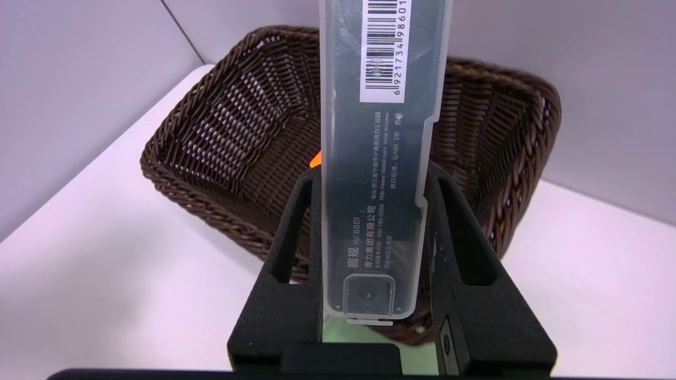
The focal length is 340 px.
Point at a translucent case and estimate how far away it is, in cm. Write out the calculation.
Location: (380, 158)
Edge pixels: (323, 162), (427, 162)
Apparent span = 427 - 323 = 104 px
Physical span ≈ 3.1 cm
Distance = focal length * physical span / apparent span = 340 * 3.1 / 104 = 10.1 cm
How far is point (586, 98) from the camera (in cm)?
23.4
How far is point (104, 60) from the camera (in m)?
0.442
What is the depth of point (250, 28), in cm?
42.5
